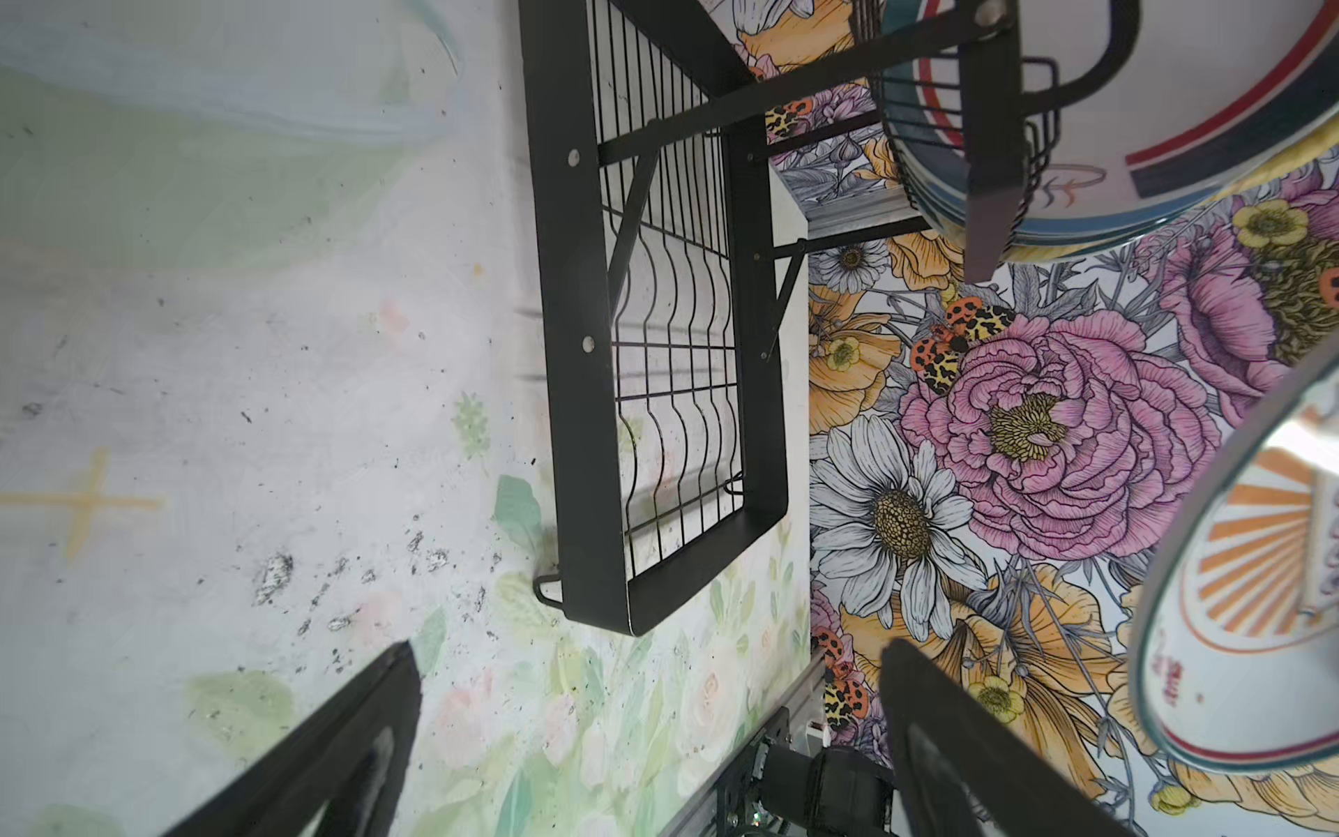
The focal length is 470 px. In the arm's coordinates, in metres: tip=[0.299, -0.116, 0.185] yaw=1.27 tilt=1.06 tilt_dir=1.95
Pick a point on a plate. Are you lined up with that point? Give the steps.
Plate: at (1164, 129)
Where the gripper would land if it went straight down: (302, 566)
Offset right in the image ≈ 0.220 m
Offset up in the image ≈ 0.182 m
Image right, in the arm's axes = (cos(yaw), sin(yaw)) = (cos(1.27), sin(1.27)) = (0.296, 0.955)
Image up, in the arm's axes = (-sin(yaw), cos(yaw)) = (-0.955, 0.296)
Move = offset right · image right + offset up · image up = 0.220 · (0.296, 0.955) + 0.182 · (-0.955, 0.296) = (-0.109, 0.264) m
Goal = tip + move = (0.299, -0.116) + (-0.109, 0.264) = (0.190, 0.148) m
Distance to move = √((-0.109)² + 0.264²) = 0.286 m
Lined up (within 0.02 m)? 0.286 ≥ 0.02, so no
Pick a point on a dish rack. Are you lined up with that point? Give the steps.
Dish rack: at (676, 263)
Where the gripper would land if it went straight down: (302, 566)
Offset right in the image ≈ 0.268 m
Offset up in the image ≈ 0.209 m
Image right, in the arm's axes = (cos(yaw), sin(yaw)) = (cos(1.27), sin(1.27)) = (0.296, 0.955)
Image up, in the arm's axes = (-sin(yaw), cos(yaw)) = (-0.955, 0.296)
Move = offset right · image right + offset up · image up = 0.268 · (0.296, 0.955) + 0.209 · (-0.955, 0.296) = (-0.120, 0.318) m
Goal = tip + move = (0.299, -0.116) + (-0.120, 0.318) = (0.179, 0.202) m
Distance to move = √((-0.120)² + 0.318²) = 0.340 m
Lined up (within 0.02 m)? 0.340 ≥ 0.02, so no
